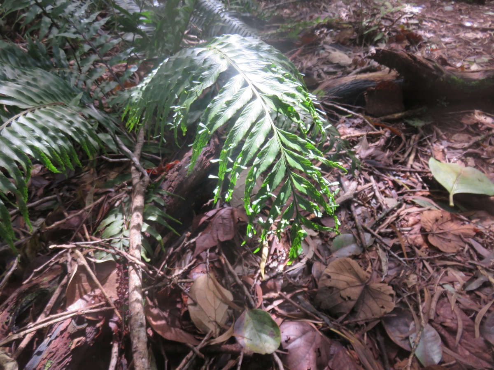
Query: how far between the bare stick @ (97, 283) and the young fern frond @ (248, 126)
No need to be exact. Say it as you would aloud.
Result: thirty-three centimetres
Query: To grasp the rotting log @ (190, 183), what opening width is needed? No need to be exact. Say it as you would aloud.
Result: ten centimetres
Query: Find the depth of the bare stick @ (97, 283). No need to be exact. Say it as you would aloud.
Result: forty-nine centimetres
